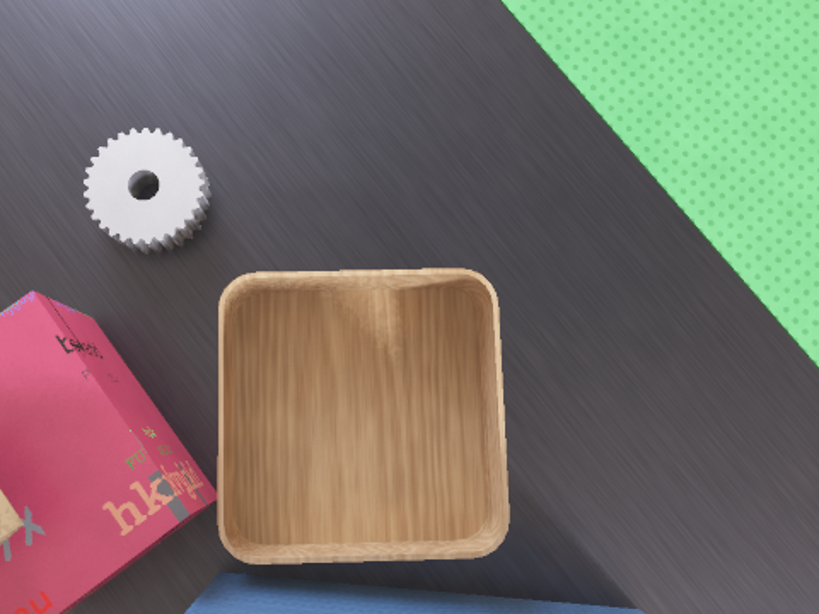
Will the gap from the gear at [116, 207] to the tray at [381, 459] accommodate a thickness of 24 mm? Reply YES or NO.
YES
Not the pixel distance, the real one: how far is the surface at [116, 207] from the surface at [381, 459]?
157 mm
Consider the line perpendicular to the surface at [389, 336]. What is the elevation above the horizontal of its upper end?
90 degrees
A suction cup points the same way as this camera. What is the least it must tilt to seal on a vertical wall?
80 degrees
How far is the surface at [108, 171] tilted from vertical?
90 degrees
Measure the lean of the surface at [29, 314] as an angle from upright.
90 degrees
